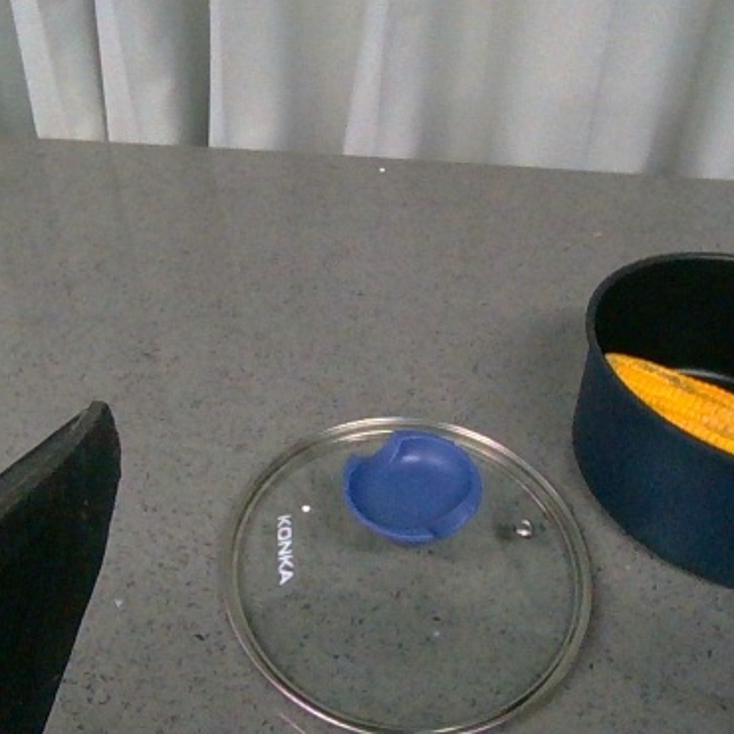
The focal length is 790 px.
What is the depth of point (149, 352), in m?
0.49
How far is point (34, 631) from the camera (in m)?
0.08
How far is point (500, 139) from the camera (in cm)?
73.1
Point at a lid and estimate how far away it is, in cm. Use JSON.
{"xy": [407, 578], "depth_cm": 35.2}
